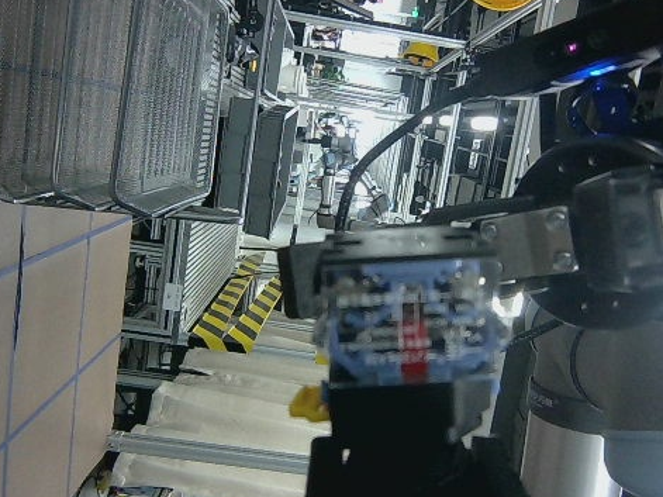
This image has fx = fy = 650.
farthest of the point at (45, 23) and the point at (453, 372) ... the point at (45, 23)
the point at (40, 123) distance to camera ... 29.1 in
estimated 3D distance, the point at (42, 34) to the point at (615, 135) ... 26.7 in
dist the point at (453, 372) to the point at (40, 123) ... 28.6 in
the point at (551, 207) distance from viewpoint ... 8.6 in
